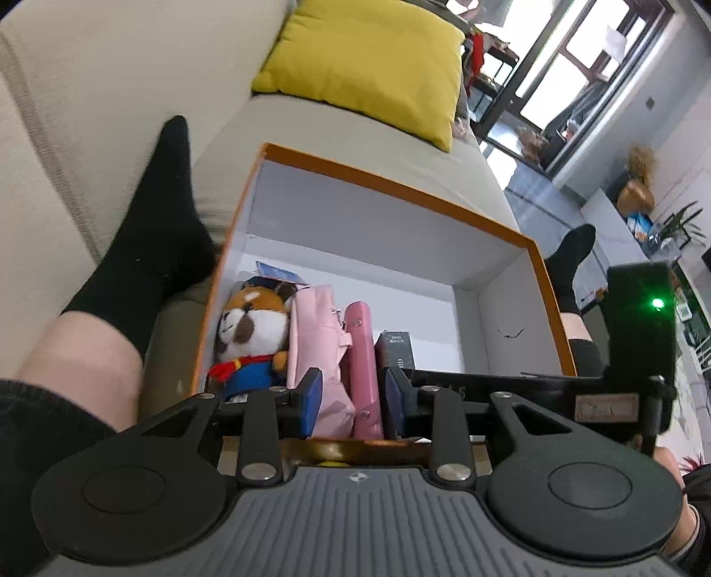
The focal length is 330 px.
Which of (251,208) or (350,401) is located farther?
(251,208)

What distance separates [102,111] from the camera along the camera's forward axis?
19.5cm

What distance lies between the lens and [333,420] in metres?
0.17

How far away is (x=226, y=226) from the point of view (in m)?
0.34

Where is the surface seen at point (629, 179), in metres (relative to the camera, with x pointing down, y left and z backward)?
(-0.932, -2.129, -1.813)

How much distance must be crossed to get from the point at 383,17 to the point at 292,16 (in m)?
0.21

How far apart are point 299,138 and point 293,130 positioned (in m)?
0.03

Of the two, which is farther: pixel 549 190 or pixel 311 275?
pixel 549 190

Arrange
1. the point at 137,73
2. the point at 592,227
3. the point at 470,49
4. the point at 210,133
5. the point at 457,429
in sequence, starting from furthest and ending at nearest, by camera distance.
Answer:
the point at 470,49
the point at 592,227
the point at 210,133
the point at 137,73
the point at 457,429

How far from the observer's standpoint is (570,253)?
530mm

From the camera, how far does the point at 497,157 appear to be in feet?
7.21

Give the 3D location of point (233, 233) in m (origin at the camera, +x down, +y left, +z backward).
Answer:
(-0.040, 0.075, -0.191)

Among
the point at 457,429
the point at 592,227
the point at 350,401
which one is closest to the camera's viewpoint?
the point at 457,429

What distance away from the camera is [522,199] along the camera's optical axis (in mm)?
1905

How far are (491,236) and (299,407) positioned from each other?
0.28 metres

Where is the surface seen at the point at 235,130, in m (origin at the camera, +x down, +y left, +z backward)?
(-0.273, 0.196, -0.464)

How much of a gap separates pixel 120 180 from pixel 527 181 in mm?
2532

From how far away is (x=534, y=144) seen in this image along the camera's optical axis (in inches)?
98.73

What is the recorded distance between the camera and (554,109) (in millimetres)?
2752

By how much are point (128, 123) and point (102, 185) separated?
2.76 inches

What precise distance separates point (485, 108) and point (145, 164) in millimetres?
2381

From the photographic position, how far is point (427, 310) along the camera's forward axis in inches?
14.06
